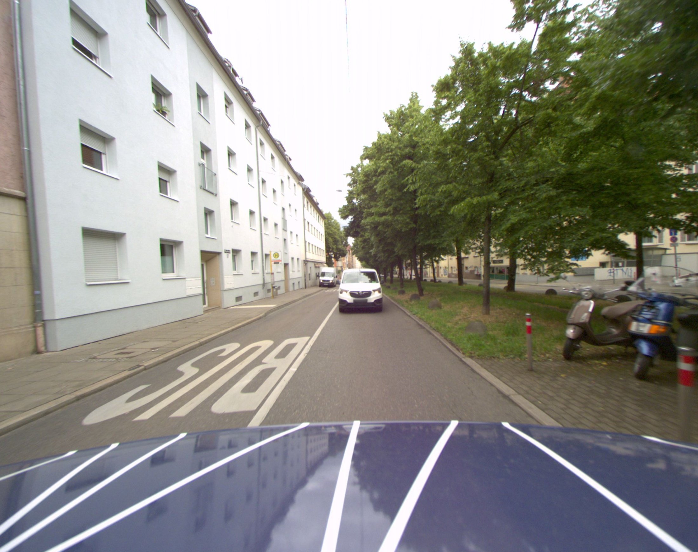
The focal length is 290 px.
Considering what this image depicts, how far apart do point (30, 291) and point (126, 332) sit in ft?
8.44

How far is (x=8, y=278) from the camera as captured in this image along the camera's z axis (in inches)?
243

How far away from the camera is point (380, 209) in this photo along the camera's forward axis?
14.0 metres

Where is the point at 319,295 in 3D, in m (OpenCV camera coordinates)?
(-2.56, 1.69, 25.38)

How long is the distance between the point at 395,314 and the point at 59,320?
373 inches

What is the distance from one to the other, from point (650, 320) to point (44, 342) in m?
11.0

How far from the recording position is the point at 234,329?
31.9 feet

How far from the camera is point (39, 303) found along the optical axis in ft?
21.5

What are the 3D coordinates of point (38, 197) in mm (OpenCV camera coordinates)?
(-6702, -1690, 6471)

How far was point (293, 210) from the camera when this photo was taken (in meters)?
31.0

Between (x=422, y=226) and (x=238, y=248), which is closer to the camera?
(x=422, y=226)

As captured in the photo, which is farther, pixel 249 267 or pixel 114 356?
pixel 249 267

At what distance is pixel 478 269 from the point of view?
142 feet

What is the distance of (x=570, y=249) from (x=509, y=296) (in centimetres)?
843

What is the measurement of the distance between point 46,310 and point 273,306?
979 cm

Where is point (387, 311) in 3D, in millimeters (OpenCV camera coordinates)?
(1604, 1477, 11984)

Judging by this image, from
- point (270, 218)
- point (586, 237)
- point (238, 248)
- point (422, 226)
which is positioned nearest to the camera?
point (586, 237)

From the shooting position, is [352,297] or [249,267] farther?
[249,267]

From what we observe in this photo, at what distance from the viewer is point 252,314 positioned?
13.0 m

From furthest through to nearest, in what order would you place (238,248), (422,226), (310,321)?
(238,248)
(422,226)
(310,321)

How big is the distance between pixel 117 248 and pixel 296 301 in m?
11.1

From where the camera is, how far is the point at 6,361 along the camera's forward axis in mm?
6011

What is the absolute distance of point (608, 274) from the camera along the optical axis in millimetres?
24567
